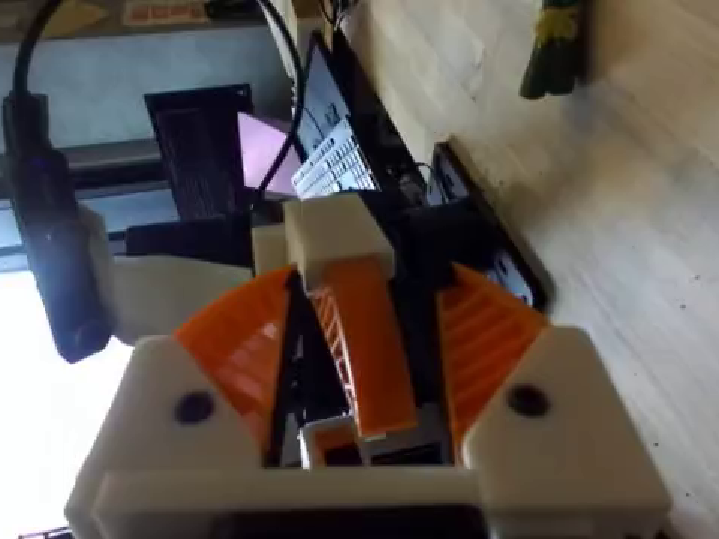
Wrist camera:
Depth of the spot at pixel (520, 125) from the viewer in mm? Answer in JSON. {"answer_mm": 390}
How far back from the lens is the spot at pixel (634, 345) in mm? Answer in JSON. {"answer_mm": 312}
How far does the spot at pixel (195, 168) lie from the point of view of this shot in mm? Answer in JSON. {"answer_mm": 1807}
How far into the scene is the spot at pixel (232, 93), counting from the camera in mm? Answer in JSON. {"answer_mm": 1779}
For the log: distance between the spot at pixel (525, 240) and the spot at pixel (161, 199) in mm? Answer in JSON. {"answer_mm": 2290}
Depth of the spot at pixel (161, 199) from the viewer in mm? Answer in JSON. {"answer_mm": 2442}
